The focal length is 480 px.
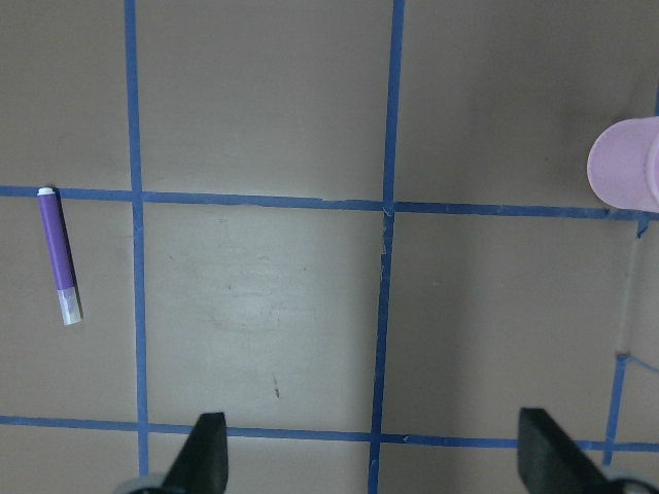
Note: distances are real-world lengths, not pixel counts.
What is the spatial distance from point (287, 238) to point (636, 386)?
38.5 centimetres

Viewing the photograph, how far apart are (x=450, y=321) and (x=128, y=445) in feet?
1.192

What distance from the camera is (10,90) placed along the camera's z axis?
0.439m

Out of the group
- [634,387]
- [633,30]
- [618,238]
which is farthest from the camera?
[634,387]

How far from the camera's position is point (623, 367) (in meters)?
0.485

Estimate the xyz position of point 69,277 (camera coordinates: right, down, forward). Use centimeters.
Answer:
(-26.3, 2.9, 47.1)

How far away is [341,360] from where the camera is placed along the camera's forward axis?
0.488 metres

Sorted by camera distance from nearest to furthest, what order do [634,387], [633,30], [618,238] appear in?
[633,30]
[618,238]
[634,387]

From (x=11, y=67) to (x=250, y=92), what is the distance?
8.58 inches

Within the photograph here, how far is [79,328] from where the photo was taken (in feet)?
1.597

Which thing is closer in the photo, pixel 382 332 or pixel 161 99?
pixel 161 99

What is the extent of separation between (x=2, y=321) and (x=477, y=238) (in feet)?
1.581

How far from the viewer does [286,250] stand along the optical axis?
46.7cm

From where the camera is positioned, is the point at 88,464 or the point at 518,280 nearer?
the point at 518,280

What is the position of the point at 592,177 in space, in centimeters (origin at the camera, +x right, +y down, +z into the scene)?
(23.1, -6.4, 43.7)

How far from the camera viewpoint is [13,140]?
1.472ft

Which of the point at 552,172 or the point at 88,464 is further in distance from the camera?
the point at 88,464

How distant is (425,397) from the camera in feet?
1.622

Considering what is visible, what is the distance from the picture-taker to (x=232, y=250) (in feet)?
1.534

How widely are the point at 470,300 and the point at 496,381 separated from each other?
0.301ft

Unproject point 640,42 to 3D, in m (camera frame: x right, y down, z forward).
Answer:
(0.268, -0.181, 0.423)

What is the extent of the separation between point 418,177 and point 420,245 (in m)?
0.065

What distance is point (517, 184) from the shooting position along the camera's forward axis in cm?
45.0
